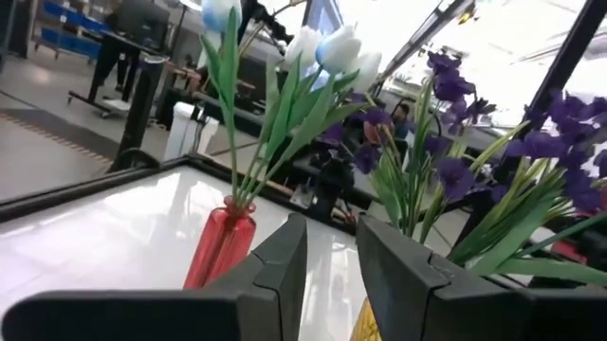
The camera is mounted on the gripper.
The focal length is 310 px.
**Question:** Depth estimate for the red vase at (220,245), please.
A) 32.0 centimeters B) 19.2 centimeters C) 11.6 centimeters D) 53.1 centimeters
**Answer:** A)

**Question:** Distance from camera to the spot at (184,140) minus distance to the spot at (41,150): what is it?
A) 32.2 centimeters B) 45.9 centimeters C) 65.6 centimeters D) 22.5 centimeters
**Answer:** C)

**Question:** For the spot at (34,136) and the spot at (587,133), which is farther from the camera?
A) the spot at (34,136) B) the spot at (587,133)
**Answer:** A)

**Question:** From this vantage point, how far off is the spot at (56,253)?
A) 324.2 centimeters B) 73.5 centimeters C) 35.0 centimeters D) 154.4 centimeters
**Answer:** C)

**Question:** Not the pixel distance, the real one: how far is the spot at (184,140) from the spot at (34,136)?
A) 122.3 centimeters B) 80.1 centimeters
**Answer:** A)

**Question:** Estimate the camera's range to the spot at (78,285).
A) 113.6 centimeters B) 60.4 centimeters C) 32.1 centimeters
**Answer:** C)

